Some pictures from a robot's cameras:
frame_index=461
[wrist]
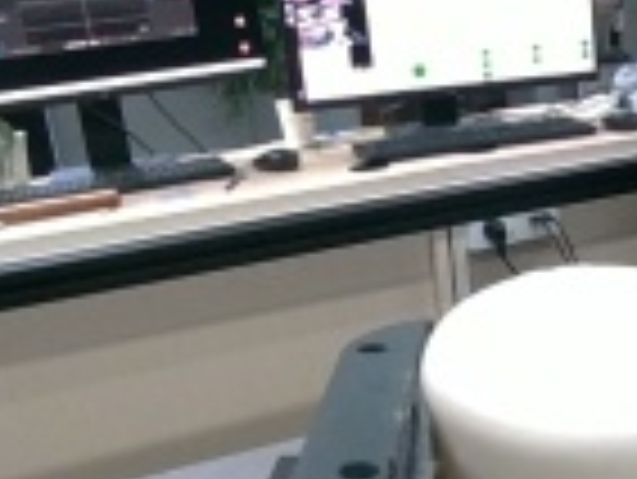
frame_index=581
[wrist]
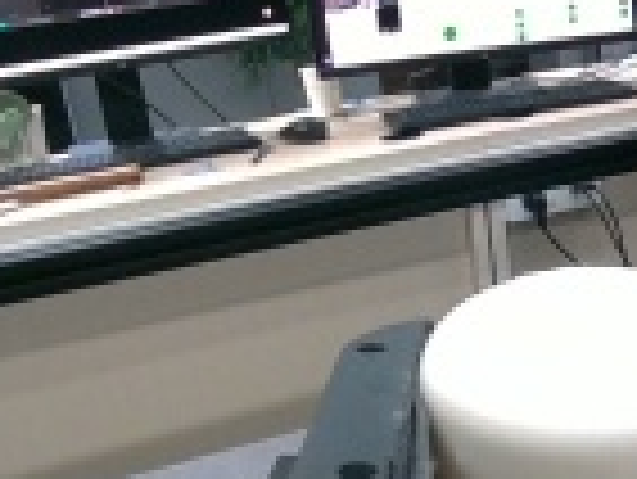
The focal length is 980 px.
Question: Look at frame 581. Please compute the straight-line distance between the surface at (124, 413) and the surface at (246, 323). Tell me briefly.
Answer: Roughly 0.22m.

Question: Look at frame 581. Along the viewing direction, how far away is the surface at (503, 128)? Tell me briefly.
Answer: Close to 1.54m.

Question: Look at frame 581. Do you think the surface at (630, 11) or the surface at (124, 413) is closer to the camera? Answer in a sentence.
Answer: It looks like the surface at (124, 413) is nearer.

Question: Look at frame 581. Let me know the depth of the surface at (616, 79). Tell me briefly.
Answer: Roughly 1.80m.

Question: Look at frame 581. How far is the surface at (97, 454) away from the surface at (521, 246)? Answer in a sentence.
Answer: It's about 0.73m.

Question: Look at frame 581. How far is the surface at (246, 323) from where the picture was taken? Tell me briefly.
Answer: Somewhere near 1.54m.

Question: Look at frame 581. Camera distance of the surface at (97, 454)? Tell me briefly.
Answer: 1.53m, roughly.

